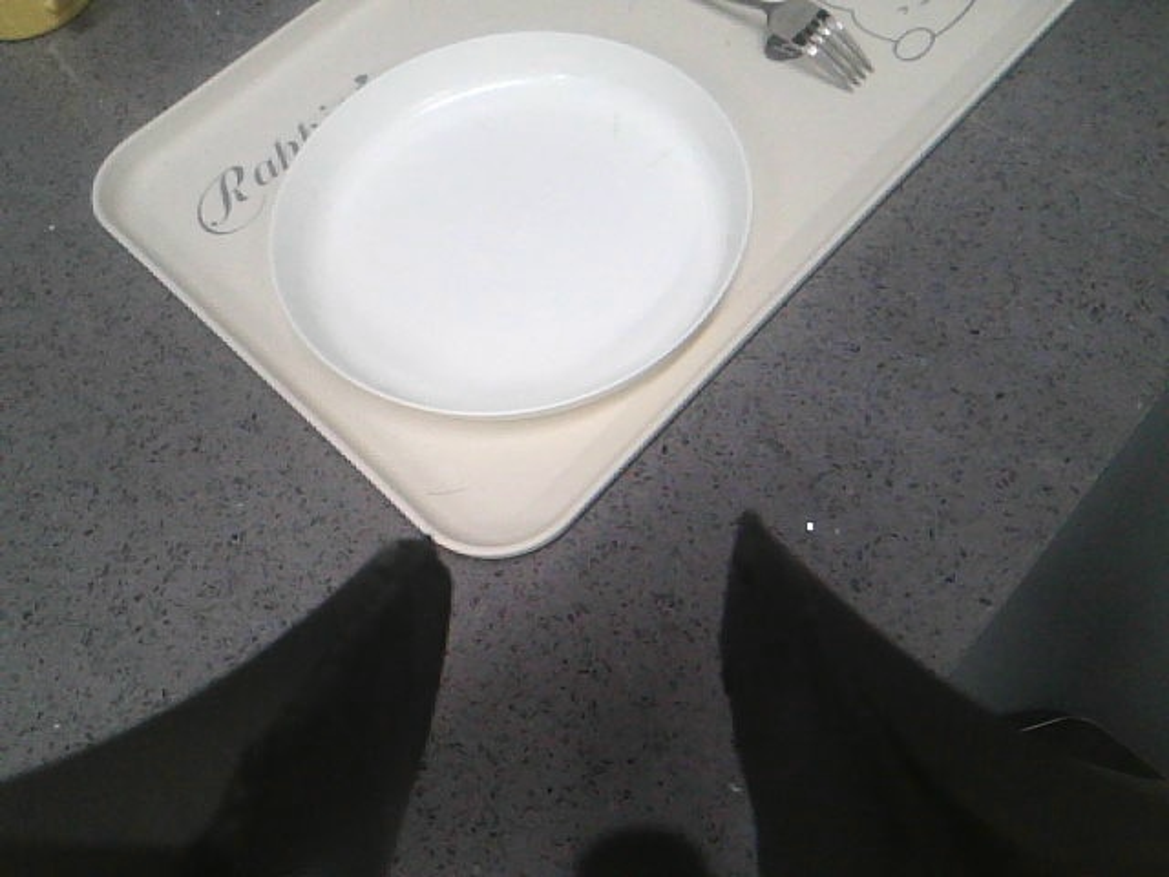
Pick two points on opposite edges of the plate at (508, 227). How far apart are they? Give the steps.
Actual size ≈ 18.4 cm
Opposite edges: (273, 225), (749, 225)
Size in pixels = 749 − 273 = 476 px
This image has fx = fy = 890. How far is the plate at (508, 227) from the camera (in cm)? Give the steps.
Distance = focal length × actual size ÷ size in pixels = 890 × 18.4 ÷ 476 = 34.4 cm
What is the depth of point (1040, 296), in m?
0.32
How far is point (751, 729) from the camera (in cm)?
10.7
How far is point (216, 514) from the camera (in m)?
0.31
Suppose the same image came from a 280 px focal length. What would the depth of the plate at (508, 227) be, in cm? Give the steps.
Distance = focal length × actual size ÷ size in pixels = 280 × 18.4 ÷ 476 = 10.8 cm
